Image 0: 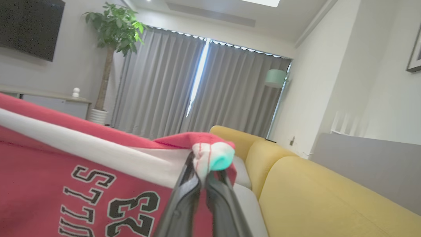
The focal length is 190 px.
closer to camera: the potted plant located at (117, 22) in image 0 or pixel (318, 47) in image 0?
pixel (318, 47) in image 0
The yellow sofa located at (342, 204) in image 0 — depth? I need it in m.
0.55
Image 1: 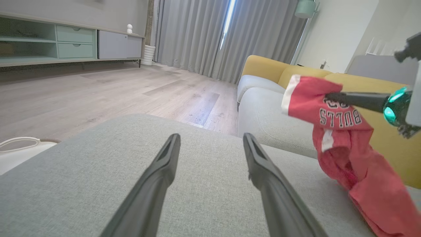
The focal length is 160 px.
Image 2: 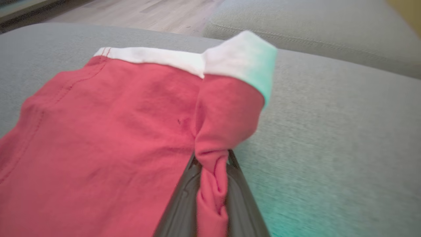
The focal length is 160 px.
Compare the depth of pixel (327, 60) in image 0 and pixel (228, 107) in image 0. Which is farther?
pixel (228, 107) in image 0
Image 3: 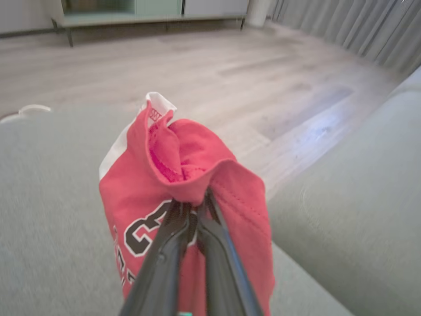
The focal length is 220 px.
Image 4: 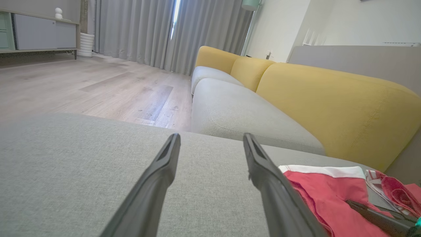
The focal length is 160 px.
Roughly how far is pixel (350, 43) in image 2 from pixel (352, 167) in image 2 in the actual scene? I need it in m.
0.37
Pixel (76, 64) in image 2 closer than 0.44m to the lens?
yes
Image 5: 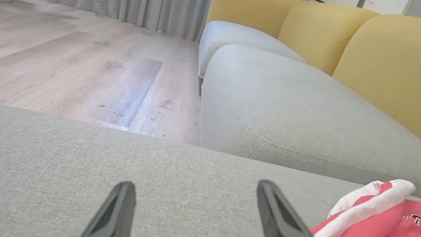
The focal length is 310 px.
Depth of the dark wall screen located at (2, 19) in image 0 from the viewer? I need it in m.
1.68
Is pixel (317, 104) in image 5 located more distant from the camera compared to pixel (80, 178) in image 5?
yes
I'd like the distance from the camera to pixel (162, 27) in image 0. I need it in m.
3.65
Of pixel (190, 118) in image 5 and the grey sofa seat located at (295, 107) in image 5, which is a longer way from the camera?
pixel (190, 118) in image 5
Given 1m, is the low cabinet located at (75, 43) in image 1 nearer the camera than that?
no
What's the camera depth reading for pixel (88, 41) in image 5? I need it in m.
2.26
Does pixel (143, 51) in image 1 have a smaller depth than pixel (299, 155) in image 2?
no
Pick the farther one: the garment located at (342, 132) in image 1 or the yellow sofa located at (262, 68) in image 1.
yellow sofa
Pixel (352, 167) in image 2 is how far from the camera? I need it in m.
0.12
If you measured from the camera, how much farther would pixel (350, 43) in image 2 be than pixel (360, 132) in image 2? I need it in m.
0.20
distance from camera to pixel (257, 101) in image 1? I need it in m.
1.04
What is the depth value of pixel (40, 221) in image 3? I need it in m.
0.23
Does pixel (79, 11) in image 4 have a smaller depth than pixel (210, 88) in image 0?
yes
